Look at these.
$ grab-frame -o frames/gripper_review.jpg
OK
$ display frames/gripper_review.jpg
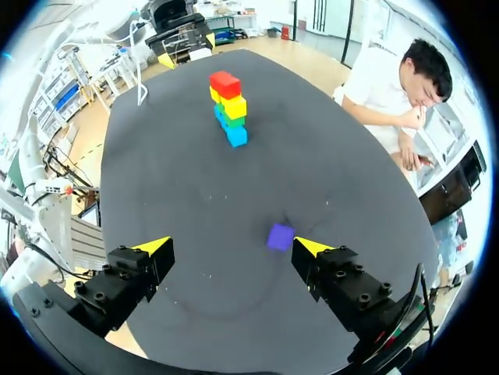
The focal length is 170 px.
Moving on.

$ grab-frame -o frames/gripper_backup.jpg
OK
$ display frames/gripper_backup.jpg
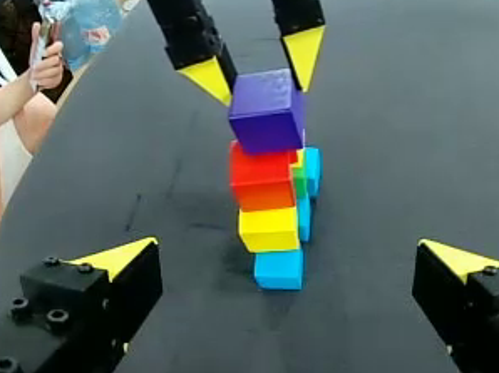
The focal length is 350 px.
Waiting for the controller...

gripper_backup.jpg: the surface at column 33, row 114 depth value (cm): 81
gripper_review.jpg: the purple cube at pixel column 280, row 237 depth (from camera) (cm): 20
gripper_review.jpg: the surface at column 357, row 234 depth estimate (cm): 22
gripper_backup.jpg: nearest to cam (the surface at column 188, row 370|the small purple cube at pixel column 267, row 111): small purple cube at pixel column 267, row 111
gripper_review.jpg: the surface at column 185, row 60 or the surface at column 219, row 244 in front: surface at column 219, row 244
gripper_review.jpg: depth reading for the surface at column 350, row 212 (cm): 24
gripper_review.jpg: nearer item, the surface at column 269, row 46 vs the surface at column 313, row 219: surface at column 313, row 219
